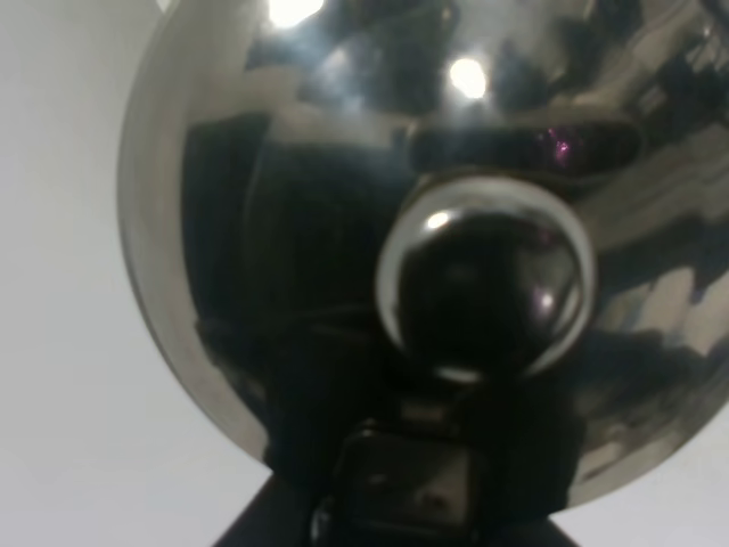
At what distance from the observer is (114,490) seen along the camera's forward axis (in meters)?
0.40

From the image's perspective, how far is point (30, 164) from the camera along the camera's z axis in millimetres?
366

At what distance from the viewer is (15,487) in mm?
385

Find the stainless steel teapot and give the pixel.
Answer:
(286, 228)

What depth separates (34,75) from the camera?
14.08 inches

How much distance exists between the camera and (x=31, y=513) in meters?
0.39

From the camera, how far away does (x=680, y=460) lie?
32.2cm

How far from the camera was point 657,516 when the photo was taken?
0.37m

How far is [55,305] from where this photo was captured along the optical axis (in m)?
0.38
